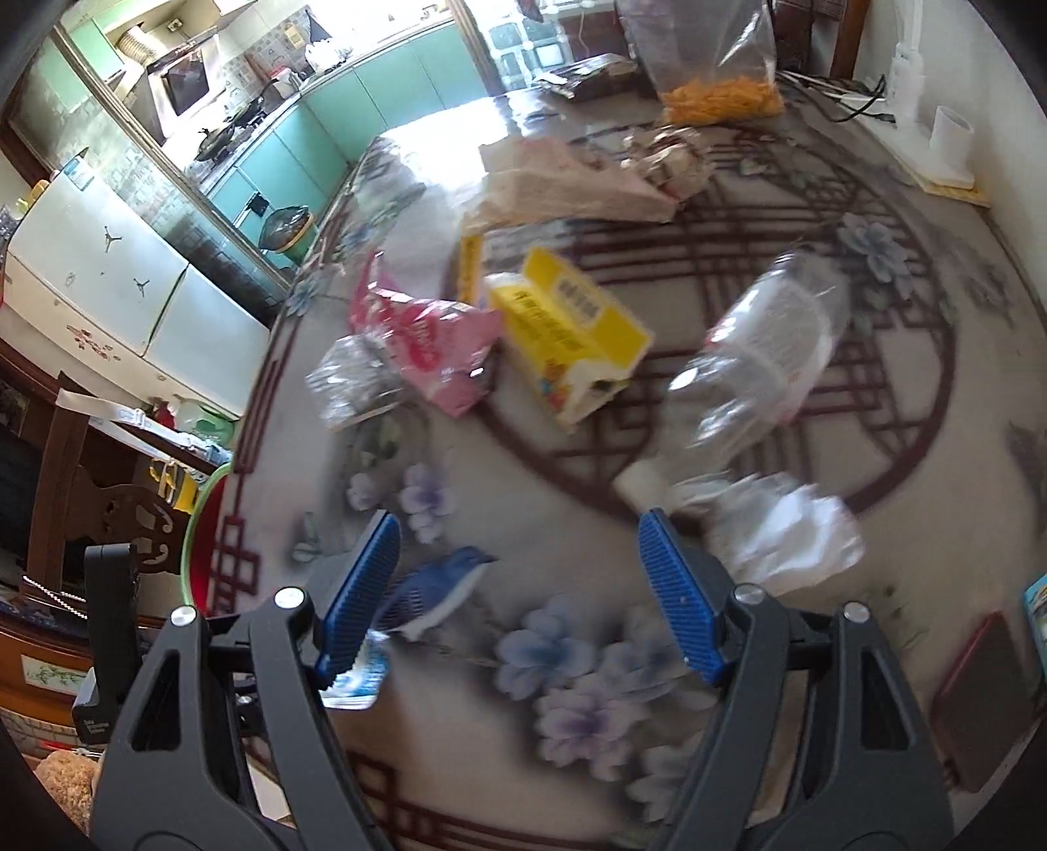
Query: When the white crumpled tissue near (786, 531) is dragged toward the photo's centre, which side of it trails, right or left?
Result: right
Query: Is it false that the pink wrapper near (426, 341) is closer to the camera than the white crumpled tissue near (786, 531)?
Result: yes
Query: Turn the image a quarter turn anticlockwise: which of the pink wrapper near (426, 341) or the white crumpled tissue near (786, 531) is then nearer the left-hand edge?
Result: the pink wrapper
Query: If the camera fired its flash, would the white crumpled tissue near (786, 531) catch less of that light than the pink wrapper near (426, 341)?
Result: no
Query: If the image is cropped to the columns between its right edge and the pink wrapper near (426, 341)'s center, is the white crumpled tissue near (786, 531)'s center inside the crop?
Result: yes
